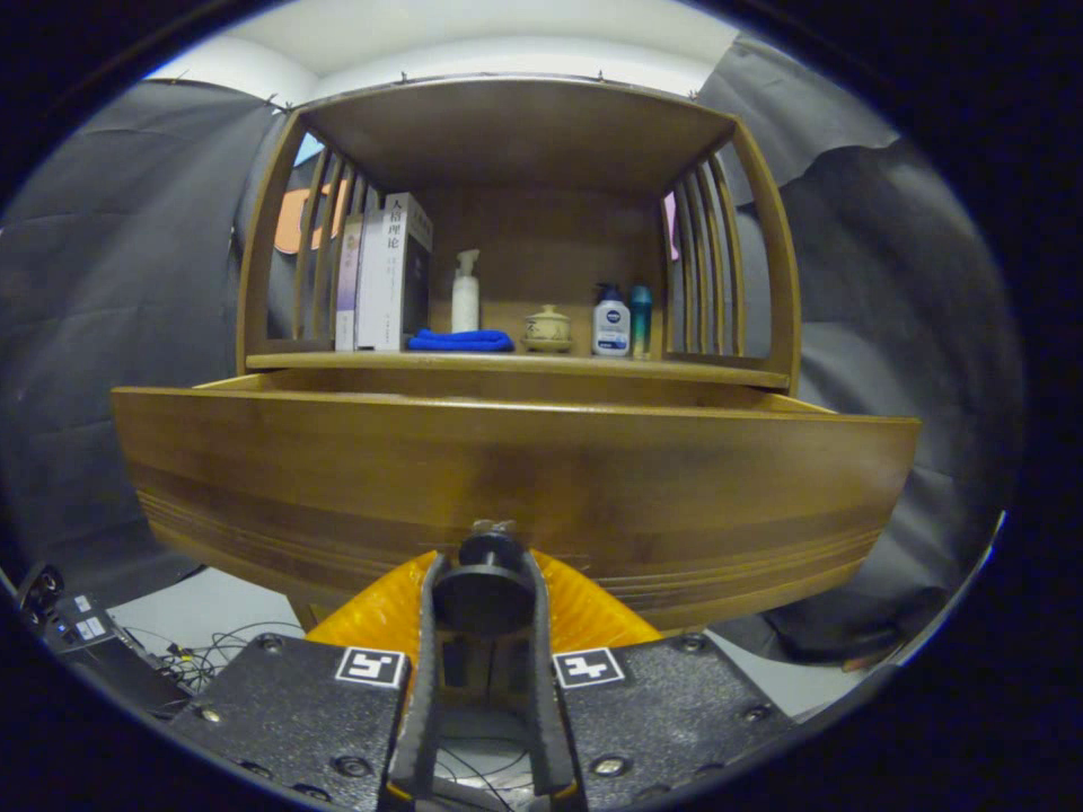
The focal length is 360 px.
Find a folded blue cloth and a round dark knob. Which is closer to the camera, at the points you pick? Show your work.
Folded blue cloth: at (460, 340), depth ≈ 48.4 cm
Round dark knob: at (486, 587), depth ≈ 10.5 cm
Compare the depths: 10.5 < 48.4
Closer to the camera: round dark knob
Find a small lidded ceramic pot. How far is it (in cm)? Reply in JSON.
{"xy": [546, 328], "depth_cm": 53.3}
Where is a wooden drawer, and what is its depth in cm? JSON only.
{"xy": [514, 474], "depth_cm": 13.8}
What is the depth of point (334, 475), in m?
0.144
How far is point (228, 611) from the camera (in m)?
0.469
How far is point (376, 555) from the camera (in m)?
0.150
